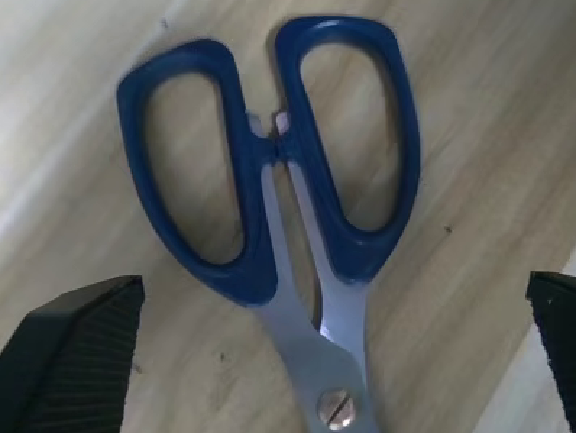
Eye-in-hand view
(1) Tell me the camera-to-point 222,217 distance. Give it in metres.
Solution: Approximately 0.163 m.
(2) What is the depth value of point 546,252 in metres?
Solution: Approximately 0.157 m.
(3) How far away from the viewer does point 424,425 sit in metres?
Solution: Approximately 0.147 m.
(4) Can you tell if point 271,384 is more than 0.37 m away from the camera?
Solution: No.
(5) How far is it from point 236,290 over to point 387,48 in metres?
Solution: Approximately 0.083 m.
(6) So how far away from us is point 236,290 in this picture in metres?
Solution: Approximately 0.153 m.
